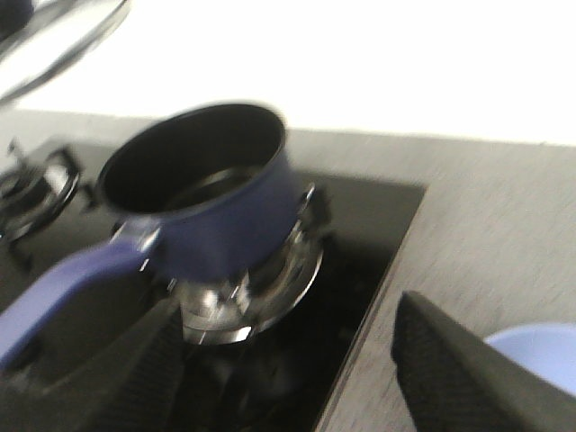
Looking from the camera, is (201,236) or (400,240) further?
(400,240)

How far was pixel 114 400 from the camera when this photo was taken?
0.236 feet

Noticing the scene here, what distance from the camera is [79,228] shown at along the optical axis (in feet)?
1.98

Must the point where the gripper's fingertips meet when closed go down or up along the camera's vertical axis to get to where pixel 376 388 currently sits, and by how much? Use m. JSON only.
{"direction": "down", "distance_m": 0.106}

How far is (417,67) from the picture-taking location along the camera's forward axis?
0.52m

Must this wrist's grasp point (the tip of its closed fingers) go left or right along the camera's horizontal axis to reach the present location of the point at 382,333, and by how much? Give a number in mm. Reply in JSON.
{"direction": "right", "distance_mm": 75}

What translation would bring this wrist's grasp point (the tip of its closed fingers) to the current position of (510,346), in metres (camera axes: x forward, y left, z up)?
(0.157, -0.134, -0.054)

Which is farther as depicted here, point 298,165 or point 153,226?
point 298,165

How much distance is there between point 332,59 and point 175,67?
286 mm

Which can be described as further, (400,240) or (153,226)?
(400,240)

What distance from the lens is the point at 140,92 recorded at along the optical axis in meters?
0.81

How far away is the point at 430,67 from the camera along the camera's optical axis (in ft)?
1.69

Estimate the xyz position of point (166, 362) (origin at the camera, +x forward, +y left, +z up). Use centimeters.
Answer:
(9.8, 2.8, -3.4)

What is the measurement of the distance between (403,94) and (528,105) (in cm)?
14.1

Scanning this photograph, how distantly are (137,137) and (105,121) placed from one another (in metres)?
0.48

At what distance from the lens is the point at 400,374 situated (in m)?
0.11

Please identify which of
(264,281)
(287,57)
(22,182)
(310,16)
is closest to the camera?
(264,281)

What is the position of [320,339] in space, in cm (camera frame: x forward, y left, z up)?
(37.8, -2.5, -11.4)

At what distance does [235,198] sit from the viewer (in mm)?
318

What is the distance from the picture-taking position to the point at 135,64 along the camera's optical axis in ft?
2.50

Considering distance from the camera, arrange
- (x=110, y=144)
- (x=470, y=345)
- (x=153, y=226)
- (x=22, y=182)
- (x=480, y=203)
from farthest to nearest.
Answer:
(x=110, y=144) > (x=22, y=182) > (x=480, y=203) > (x=153, y=226) > (x=470, y=345)

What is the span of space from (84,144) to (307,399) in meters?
0.63

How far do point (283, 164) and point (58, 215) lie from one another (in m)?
0.44

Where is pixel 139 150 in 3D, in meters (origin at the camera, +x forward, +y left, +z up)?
(0.422, 0.145, 0.053)

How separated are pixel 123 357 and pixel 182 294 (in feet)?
1.21

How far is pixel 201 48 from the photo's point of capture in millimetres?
666

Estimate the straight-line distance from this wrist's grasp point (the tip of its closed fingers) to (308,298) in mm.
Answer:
302
